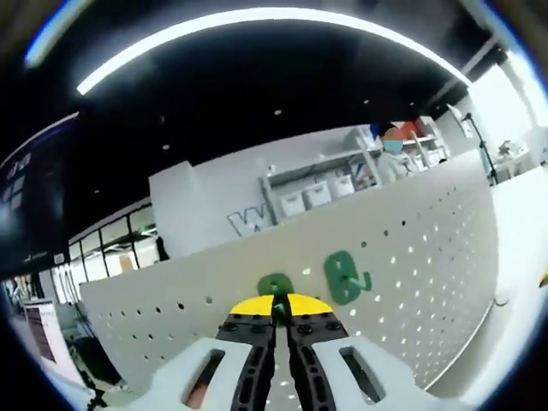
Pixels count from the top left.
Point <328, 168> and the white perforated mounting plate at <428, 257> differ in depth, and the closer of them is the white perforated mounting plate at <428, 257>.
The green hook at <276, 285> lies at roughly 121 millimetres from the camera.
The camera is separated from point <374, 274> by 128 millimetres.
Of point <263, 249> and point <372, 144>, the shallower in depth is point <263, 249>.
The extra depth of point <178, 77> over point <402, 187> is 1115 millimetres.
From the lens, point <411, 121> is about 3235 millimetres away.
